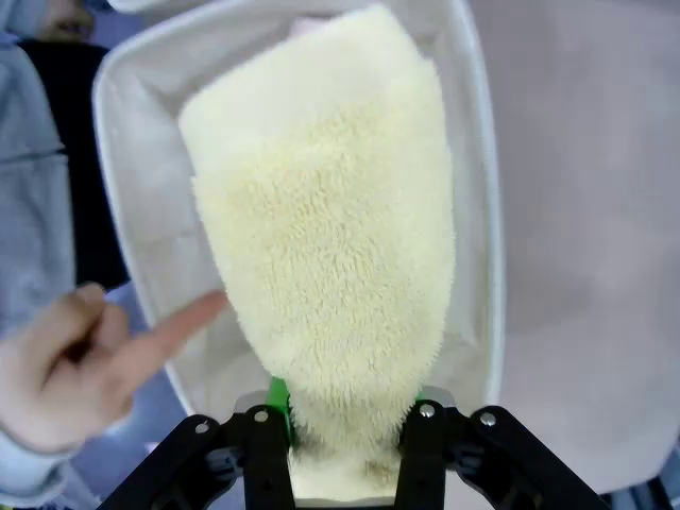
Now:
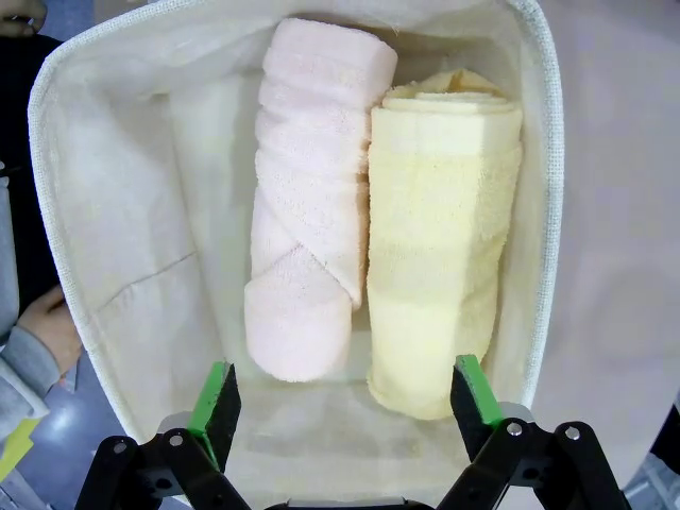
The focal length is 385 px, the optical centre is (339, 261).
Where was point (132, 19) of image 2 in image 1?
[167, 29]
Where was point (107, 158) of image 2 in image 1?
[156, 136]
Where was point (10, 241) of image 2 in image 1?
[72, 221]
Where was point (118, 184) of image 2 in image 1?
[165, 156]
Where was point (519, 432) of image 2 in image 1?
on the gripper
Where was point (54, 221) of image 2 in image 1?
[114, 178]
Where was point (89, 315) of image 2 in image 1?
[138, 252]
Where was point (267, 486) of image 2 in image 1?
hidden
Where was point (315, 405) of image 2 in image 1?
hidden
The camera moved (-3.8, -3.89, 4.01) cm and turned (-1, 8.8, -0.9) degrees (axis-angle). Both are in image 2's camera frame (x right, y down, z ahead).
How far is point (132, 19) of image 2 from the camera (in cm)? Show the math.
Match in image 1: (167, 29)
Lens distortion: too large to triangulate
Depth ≈ 11.0 cm
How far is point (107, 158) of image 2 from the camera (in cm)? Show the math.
Match in image 1: (156, 136)
Lens distortion: too large to triangulate
Depth ≈ 17.9 cm
